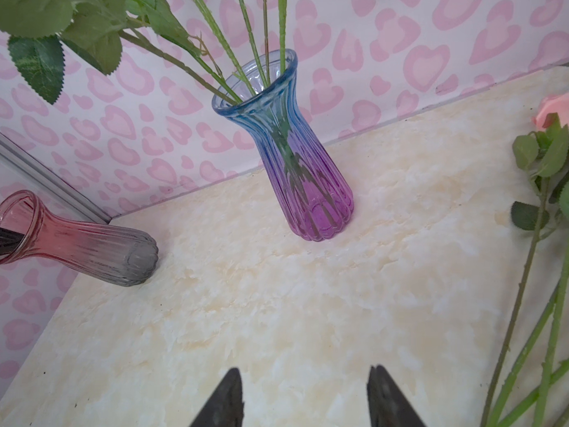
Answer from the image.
Prompt: How far does the camera sit from the blue-to-purple vase at pixel (304, 177) (meters)?
Response: 0.343 m

Prompt: Range to the empty red-to-grey vase at pixel (90, 246) (meters)?
Response: 0.467 m

Prompt: The point at (450, 174) — depth (meters)?
Response: 0.375 m

